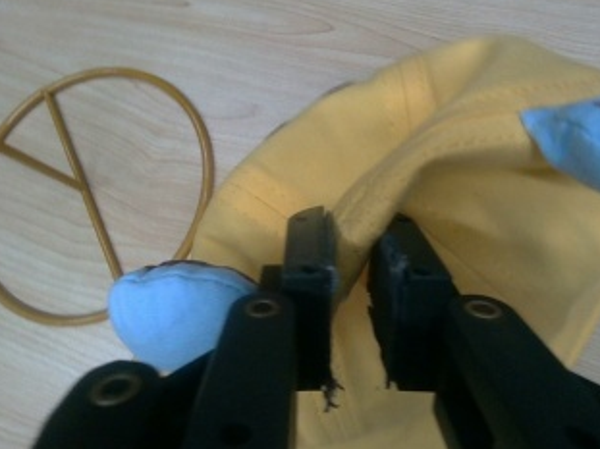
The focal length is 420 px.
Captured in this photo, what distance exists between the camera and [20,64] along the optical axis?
288 millimetres

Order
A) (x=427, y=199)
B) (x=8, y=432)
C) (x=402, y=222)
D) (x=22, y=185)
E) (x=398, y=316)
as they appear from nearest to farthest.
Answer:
(x=398, y=316) < (x=402, y=222) < (x=427, y=199) < (x=8, y=432) < (x=22, y=185)

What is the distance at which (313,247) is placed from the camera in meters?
0.09

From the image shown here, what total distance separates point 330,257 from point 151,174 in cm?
19.2

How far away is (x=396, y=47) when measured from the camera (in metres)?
0.24

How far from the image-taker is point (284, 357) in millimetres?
61

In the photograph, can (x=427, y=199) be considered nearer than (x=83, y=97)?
Yes

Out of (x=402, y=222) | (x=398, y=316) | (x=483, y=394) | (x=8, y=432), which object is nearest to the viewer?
(x=483, y=394)

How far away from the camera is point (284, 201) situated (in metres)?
0.13

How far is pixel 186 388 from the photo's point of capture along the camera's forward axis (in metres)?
0.07

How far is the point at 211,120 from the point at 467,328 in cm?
21.3

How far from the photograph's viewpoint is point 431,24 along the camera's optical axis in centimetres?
23.6

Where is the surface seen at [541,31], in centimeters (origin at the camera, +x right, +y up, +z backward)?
(13.0, 10.4, -22.2)

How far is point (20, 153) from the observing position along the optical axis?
268 millimetres

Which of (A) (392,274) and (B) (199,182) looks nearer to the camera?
(A) (392,274)

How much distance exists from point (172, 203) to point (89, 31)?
0.14m

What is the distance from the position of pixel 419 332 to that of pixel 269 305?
28mm

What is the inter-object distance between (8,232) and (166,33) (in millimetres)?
158

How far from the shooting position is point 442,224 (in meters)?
0.14

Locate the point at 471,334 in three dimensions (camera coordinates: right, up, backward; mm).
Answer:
(27, -17, -65)

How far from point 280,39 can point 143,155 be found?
0.353ft

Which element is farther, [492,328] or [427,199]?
[427,199]

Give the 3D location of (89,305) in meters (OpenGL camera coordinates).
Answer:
(-0.117, -0.045, -0.235)
